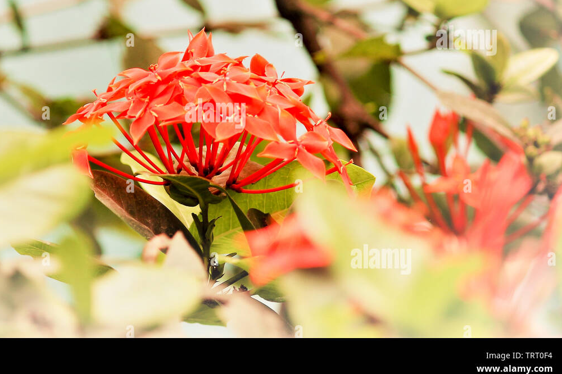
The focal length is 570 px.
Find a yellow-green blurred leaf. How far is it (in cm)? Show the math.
Location: (144, 296)
Opposite edges: (93, 302), (203, 288)
Span in pixels = sqrt((203 - 93)**2 + (302 - 288)**2) = 111 px
True span ~ 3.9 cm
Distance = focal length * true span / span in pixels = 570 * 3.9 / 111 = 20.0 cm
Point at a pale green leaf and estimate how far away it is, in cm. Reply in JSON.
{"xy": [17, 207], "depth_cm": 17.1}
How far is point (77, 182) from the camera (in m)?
0.17
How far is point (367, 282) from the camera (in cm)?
19.5
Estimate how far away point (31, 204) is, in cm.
17.2
